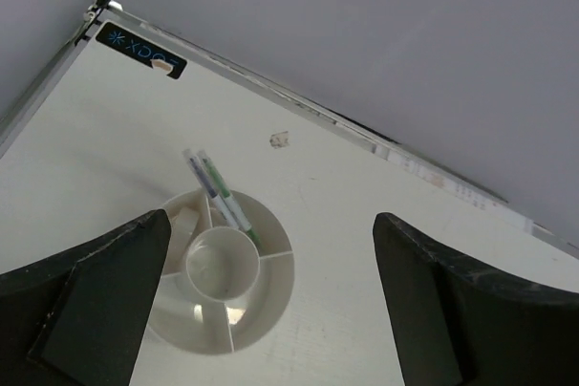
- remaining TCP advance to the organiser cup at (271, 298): 2.4 inches
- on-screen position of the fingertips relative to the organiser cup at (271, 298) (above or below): above
